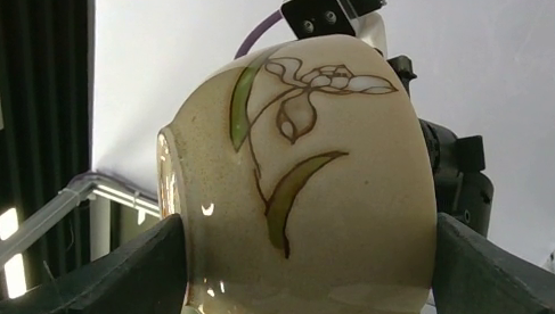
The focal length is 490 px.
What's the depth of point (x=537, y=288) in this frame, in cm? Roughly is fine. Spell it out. Eight centimetres
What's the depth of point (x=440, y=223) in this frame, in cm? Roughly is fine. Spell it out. Thirteen centimetres
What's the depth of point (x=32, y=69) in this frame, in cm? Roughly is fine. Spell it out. Two hundred sixty-four centimetres
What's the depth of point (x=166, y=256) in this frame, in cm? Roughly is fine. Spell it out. Twelve centimetres
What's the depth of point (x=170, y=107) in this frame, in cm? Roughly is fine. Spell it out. Ninety-five centimetres
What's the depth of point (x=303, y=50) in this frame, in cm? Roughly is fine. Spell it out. Fifteen centimetres
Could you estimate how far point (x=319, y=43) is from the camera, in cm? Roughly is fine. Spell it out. Fifteen centimetres
